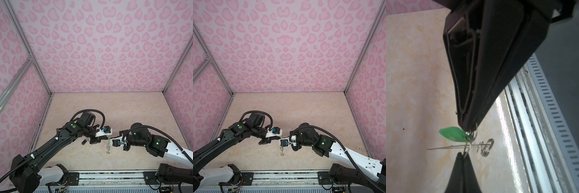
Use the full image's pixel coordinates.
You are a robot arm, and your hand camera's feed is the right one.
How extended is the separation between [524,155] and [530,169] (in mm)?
28

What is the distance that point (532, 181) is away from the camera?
10.39 inches

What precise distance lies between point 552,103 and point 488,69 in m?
0.339

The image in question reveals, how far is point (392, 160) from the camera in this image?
233 millimetres

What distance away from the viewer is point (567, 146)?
0.302 meters

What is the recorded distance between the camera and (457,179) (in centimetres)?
6.3

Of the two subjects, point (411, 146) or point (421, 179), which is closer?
point (421, 179)

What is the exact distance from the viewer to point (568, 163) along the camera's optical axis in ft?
0.943

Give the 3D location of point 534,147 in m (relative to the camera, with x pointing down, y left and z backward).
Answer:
(0.116, -0.122, -0.293)

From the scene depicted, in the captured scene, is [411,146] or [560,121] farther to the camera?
[560,121]

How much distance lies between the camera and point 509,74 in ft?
0.241

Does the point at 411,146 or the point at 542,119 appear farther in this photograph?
the point at 542,119

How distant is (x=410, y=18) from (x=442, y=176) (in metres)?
0.602

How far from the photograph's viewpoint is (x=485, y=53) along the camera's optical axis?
2.28 inches

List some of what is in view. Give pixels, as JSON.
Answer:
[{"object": "green-tag key", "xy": [453, 134]}]

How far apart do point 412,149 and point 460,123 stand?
250 mm

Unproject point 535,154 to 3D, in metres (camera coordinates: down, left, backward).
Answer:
(0.129, -0.123, -0.288)

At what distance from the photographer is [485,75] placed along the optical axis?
2.53 inches
